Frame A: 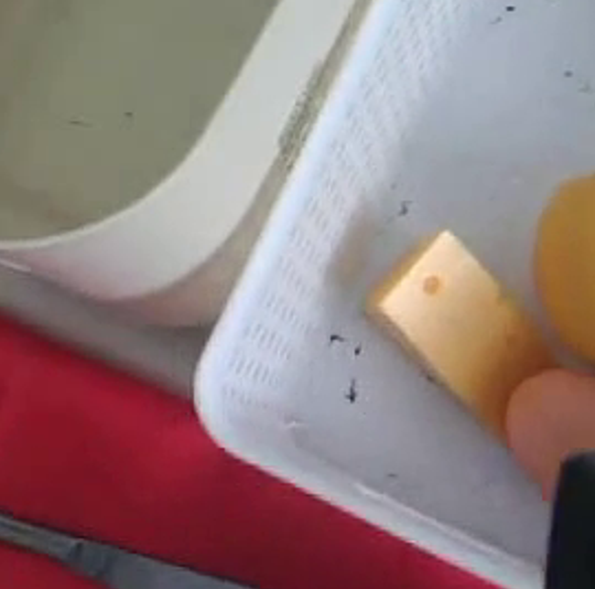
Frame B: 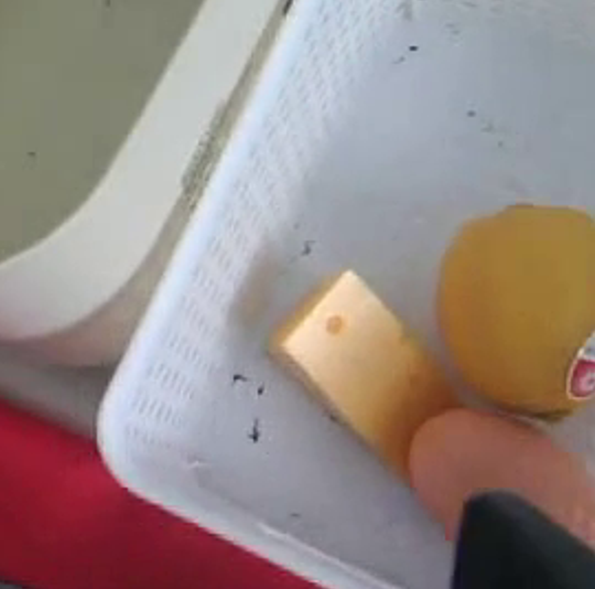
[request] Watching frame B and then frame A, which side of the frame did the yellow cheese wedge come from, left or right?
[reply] left
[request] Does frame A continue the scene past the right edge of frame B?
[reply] no
